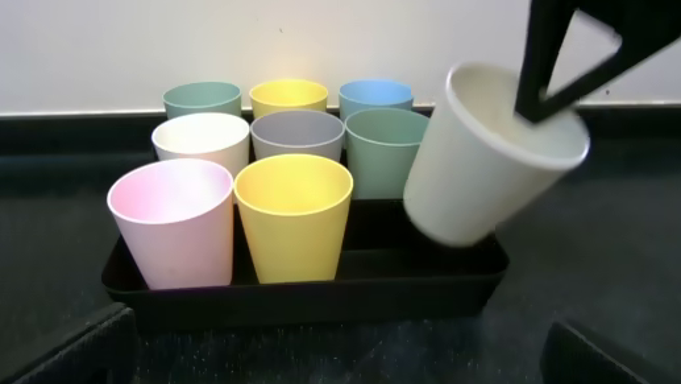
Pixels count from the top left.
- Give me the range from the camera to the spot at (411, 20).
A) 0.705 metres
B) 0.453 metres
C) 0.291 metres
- B)
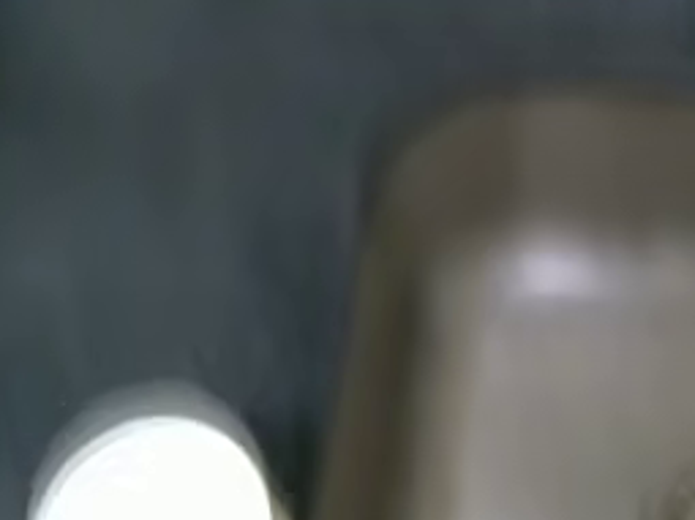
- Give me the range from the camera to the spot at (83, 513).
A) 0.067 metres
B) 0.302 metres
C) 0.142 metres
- B)
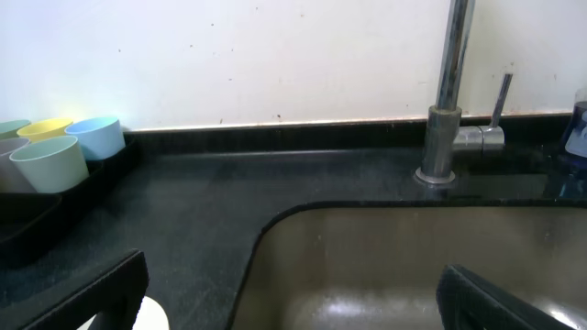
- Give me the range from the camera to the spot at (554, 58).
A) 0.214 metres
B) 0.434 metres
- B)
